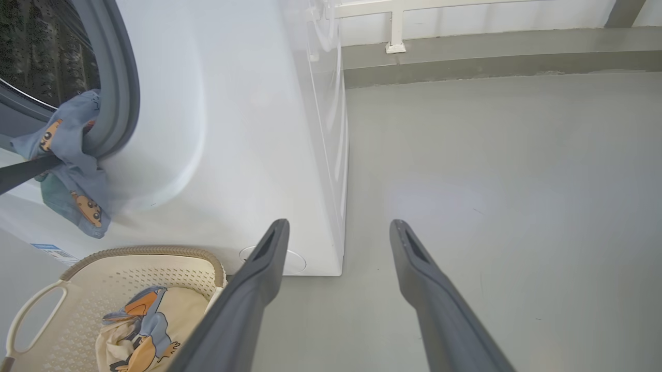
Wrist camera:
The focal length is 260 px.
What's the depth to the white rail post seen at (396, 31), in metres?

0.861 metres

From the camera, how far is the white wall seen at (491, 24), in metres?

0.909 metres

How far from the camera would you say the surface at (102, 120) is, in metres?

0.239 metres

